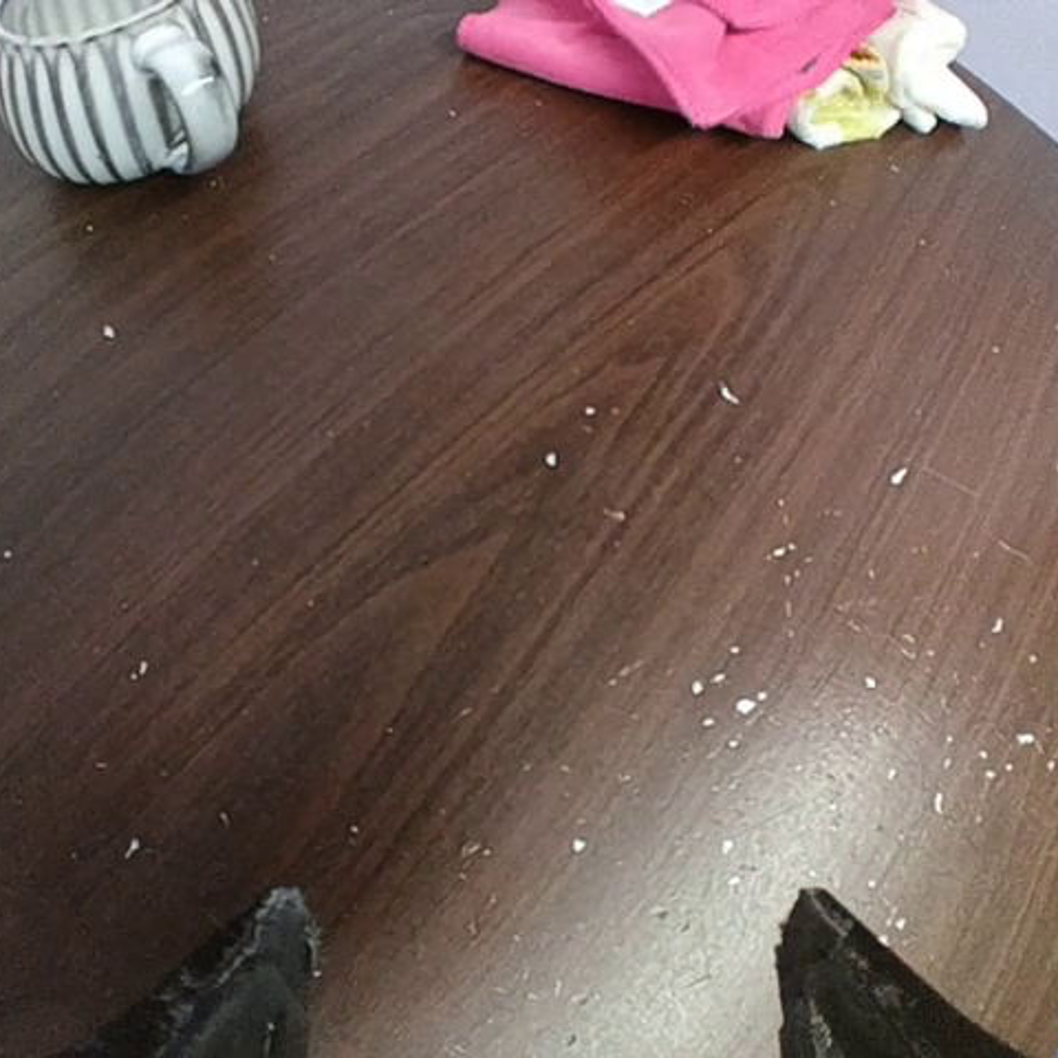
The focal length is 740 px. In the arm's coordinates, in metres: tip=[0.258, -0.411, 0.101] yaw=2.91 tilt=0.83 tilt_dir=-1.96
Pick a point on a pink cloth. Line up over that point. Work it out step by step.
Pink cloth: at (728, 65)
Spot straight below the gripper: (483, 891)
Offset right in the picture ≈ 0.078 m
Offset up in the picture ≈ 0.278 m
Picture right, in the arm's axes = (cos(yaw), sin(yaw)) = (cos(2.91), sin(2.91)) = (-0.973, 0.230)
Picture up, in the arm's axes = (-sin(yaw), cos(yaw)) = (-0.230, -0.973)
Move = offset right · picture right + offset up · picture up = 0.078 · (-0.973, 0.230) + 0.278 · (-0.230, -0.973) = (-0.140, -0.253) m
New position = tip + move = (0.258, -0.411) + (-0.140, -0.253) = (0.118, -0.664) m
Distance to move = √((-0.140)² + (-0.253)²) = 0.289 m
Already lined up (within 0.02 m)? 0.289 ≥ 0.02, so no
